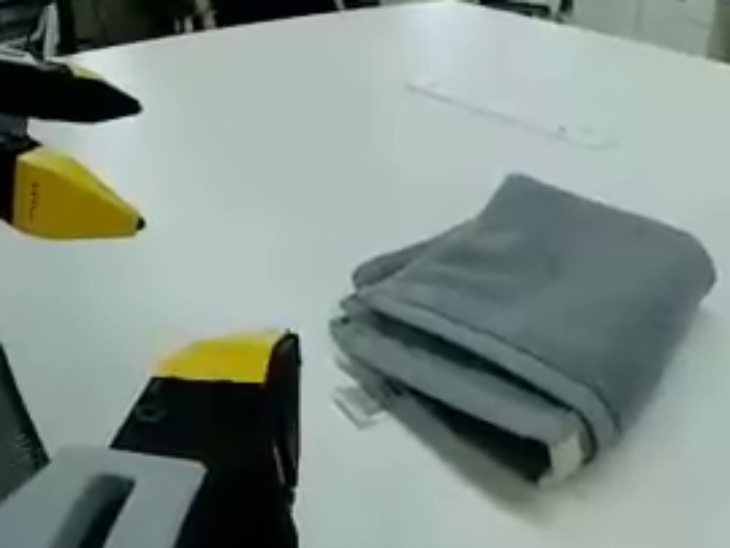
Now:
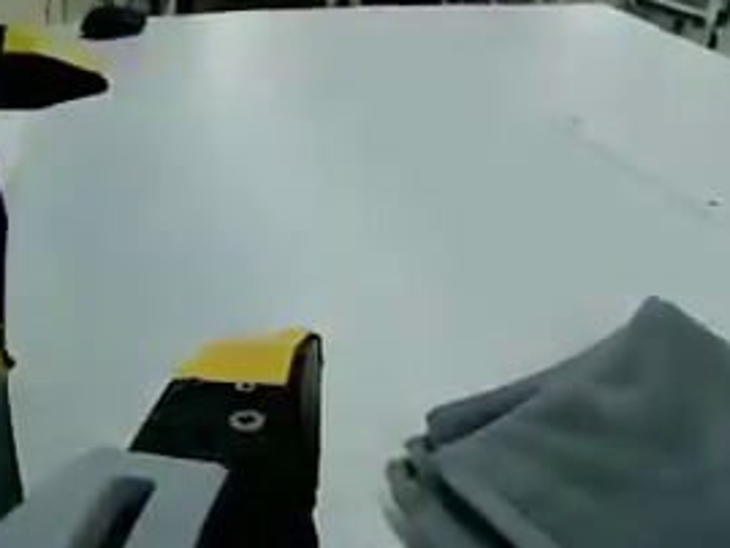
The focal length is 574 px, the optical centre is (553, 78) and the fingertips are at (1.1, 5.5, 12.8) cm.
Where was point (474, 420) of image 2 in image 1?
[391, 268]
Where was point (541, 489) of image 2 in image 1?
[451, 300]
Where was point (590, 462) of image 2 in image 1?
[484, 279]
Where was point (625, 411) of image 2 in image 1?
[504, 246]
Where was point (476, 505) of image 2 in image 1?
[402, 318]
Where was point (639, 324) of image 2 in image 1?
[504, 193]
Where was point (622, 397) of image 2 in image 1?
[500, 238]
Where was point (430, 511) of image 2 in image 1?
[366, 338]
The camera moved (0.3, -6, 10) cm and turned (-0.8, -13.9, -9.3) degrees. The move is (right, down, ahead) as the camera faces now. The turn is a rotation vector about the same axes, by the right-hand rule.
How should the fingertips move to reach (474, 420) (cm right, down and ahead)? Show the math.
Same point in image 1: (391, 268)
Lens distortion: too large to triangulate
Estimated depth ≈ 22.7 cm
Right of the camera ≈ -3.6 cm
Down from the camera ≈ 15.7 cm
From the fingertips = (right, down, depth) - fingertips = (-3.6, 15.7, 22.7) - (1.1, 5.5, 12.8) = (-4.7, 10.2, 9.9) cm
Would the fingertips close on that exact spot? no
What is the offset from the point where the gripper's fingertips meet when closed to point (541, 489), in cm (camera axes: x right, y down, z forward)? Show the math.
Same point in image 1: (451, 300)
Lens distortion: too large to triangulate
Estimated depth ≈ 19.1 cm
Right of the camera ≈ -0.5 cm
Down from the camera ≈ 16.9 cm
From the fingertips = (right, down, depth) - fingertips = (-0.5, 16.9, 19.1) - (1.1, 5.5, 12.8) = (-1.6, 11.4, 6.3) cm
Would the fingertips close on that exact spot? no
